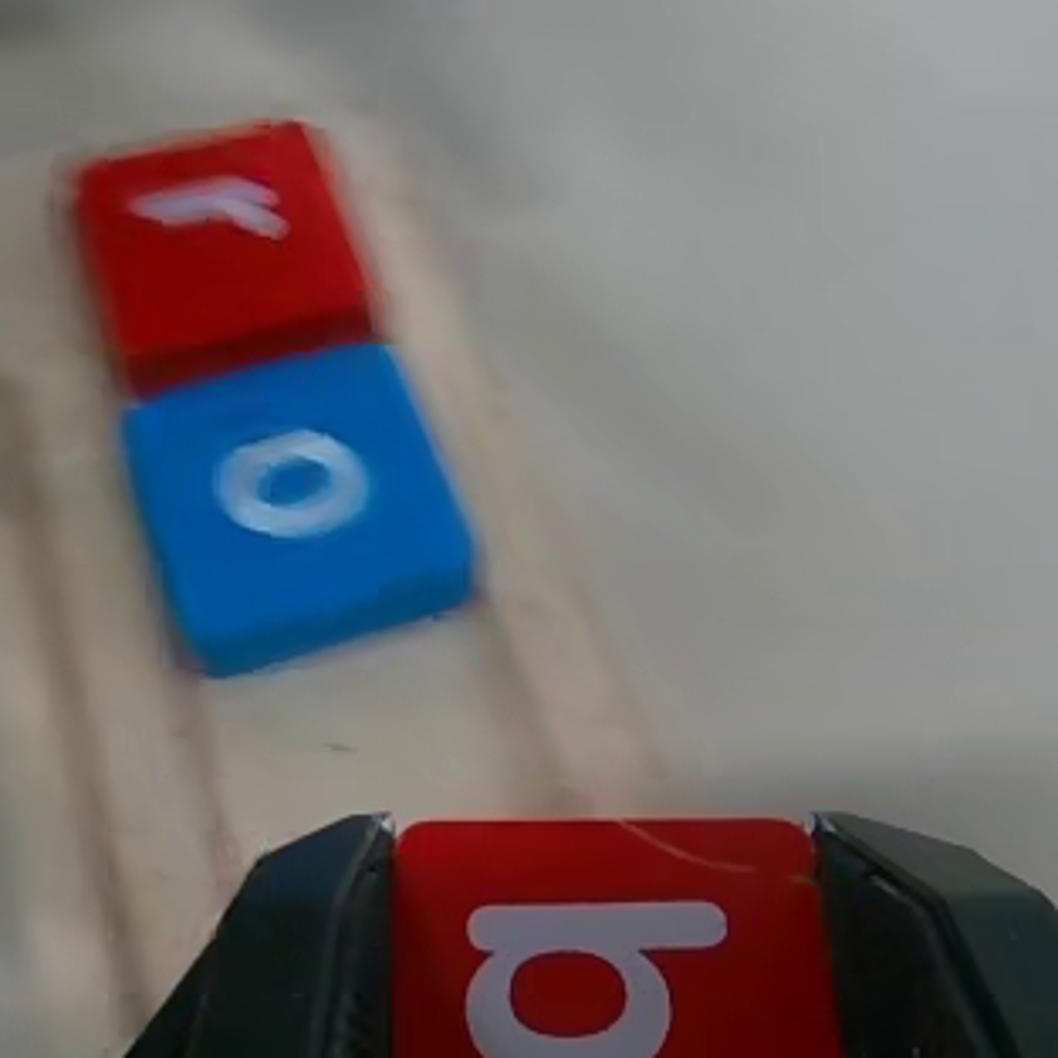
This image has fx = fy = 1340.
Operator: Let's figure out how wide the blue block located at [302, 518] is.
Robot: 3.0 cm
